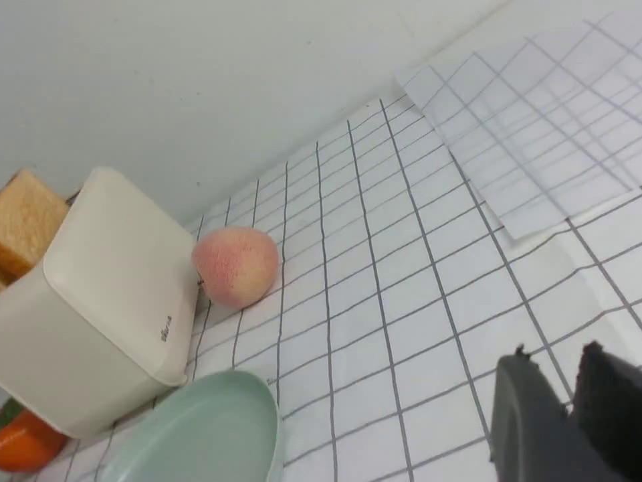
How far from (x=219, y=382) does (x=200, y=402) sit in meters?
0.028

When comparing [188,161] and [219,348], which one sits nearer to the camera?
[219,348]

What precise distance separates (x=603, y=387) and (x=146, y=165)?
774mm

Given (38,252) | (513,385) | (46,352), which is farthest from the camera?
(38,252)

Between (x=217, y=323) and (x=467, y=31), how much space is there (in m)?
0.461

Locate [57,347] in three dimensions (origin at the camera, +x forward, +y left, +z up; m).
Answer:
(0.469, 0.204, -0.082)

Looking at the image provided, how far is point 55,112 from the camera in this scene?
2.506ft

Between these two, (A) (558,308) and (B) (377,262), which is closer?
(A) (558,308)

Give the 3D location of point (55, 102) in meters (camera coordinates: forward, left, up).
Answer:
(0.758, 0.329, 0.172)

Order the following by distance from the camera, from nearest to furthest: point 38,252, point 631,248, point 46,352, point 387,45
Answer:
point 631,248, point 46,352, point 38,252, point 387,45

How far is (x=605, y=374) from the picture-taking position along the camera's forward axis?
98mm

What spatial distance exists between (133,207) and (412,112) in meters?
0.316

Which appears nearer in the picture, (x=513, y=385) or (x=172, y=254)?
(x=513, y=385)

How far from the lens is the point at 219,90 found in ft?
2.504

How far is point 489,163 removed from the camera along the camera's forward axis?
503 mm

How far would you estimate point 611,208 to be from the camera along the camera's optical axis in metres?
0.384

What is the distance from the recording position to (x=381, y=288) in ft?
1.549

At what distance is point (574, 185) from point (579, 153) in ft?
0.119

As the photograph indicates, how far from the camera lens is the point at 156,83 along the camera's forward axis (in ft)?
2.470

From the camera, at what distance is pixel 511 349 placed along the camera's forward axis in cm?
35.3

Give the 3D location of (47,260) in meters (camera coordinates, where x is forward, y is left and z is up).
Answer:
(0.465, 0.209, -0.015)

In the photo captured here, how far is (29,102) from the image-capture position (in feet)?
2.481

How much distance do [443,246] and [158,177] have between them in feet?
1.579
